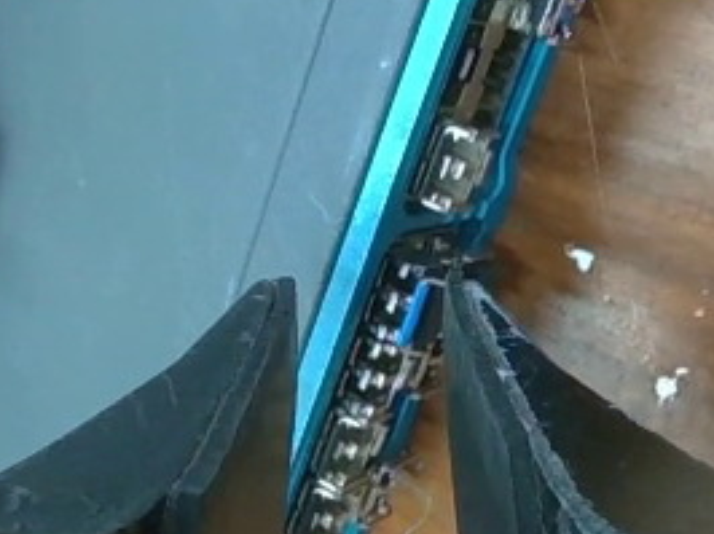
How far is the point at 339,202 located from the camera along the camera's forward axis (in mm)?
162

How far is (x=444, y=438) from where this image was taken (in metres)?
0.207

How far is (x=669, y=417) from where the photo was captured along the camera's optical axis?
0.180 meters

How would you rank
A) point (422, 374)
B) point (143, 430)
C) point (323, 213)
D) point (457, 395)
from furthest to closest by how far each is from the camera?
1. point (422, 374)
2. point (323, 213)
3. point (457, 395)
4. point (143, 430)

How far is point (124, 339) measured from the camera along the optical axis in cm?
19.6

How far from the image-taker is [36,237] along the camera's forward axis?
20.8cm

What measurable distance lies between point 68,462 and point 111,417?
12 mm

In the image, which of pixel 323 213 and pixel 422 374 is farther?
pixel 422 374

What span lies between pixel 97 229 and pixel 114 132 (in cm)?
1.9

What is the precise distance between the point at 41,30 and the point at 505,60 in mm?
90

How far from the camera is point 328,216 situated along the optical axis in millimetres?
163

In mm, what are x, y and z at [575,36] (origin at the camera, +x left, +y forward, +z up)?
(-38, 180, 40)

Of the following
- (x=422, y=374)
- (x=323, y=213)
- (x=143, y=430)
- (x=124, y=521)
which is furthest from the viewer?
(x=422, y=374)

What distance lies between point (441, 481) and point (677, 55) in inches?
3.67

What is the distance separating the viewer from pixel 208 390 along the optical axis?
10.0 cm

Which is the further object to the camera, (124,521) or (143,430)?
(143,430)

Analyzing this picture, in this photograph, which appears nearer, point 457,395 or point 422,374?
point 457,395

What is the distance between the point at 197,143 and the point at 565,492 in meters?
0.117

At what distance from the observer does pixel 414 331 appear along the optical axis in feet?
0.572

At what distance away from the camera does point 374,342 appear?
17.2 centimetres

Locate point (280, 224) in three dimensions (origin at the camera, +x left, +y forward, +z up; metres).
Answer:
(0.012, 0.169, 0.007)

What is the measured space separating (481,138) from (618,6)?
0.123ft

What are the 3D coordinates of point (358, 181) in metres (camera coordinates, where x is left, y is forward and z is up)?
(0.000, 0.159, 0.013)
